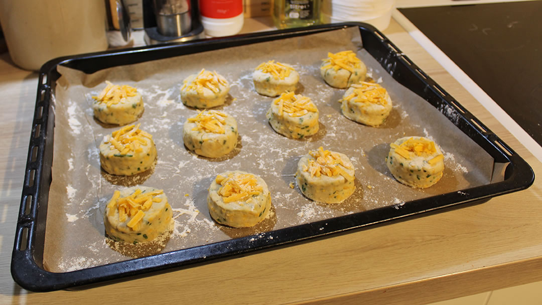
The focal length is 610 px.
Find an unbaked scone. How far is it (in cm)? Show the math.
Location: (137, 214)
Edge pixels: (103, 223), (170, 206)
Size in pixels = sqrt((170 - 103)**2 + (223 - 206)**2) = 69 px
Physical size ~ 6.0 cm
Distance from the camera = focal length * physical size / size in pixels = 610 * 6.0 / 69 = 53.0 cm
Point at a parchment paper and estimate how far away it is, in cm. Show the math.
Location: (249, 154)
Edge pixels: (53, 174), (450, 122)
Size in pixels = sqrt((450 - 53)**2 + (174 - 122)**2) = 400 px
Physical size ~ 41.4 cm
Distance from the camera = focal length * physical size / size in pixels = 610 * 41.4 / 400 = 63.1 cm
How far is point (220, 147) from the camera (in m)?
0.625
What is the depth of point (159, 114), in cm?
68.2
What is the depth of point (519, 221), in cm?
54.3
